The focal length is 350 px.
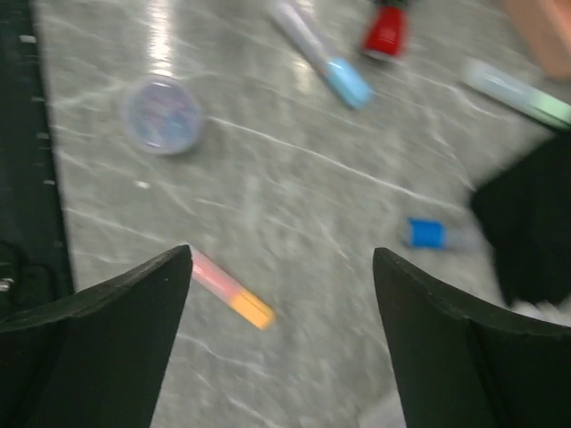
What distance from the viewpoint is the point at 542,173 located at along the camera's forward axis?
12.99 inches

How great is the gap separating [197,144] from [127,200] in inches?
3.32

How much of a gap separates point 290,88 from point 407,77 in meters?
0.111

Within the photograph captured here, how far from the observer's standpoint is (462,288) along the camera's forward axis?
375mm

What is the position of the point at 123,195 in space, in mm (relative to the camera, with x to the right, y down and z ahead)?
(-157, -15, 326)

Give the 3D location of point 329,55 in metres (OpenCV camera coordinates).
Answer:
(0.033, -0.137, 0.305)

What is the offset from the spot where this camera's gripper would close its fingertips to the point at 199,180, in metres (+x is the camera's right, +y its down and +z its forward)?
(-0.082, -0.048, 0.180)

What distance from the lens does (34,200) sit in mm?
317

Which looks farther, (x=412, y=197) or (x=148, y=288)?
(x=412, y=197)

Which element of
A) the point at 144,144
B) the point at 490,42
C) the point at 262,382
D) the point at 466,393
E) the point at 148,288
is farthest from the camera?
the point at 262,382

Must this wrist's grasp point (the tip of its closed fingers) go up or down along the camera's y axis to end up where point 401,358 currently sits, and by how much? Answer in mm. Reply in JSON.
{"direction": "down", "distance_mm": 29}

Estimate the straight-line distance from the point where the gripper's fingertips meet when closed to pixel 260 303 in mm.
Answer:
210

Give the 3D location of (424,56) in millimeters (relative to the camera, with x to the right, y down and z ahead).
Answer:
(124, -146, 327)

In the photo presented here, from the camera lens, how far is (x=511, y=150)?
0.351m

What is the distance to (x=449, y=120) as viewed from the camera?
340mm

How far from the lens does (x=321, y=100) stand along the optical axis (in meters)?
0.326

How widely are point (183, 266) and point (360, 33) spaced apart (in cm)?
27.7

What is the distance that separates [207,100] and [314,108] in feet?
0.322

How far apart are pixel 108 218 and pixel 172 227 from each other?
0.196 feet

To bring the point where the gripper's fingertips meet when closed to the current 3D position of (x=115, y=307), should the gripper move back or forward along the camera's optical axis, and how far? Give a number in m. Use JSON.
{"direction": "back", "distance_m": 0.060}

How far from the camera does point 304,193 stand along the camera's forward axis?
340 millimetres

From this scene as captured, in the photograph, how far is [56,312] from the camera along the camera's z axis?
79mm

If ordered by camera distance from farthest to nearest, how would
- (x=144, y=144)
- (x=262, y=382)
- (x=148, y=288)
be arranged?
(x=262, y=382)
(x=144, y=144)
(x=148, y=288)

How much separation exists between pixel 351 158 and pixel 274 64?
0.366 feet

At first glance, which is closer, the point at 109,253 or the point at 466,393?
the point at 466,393

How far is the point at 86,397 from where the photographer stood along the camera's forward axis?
7.7 centimetres

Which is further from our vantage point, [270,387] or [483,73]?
[270,387]
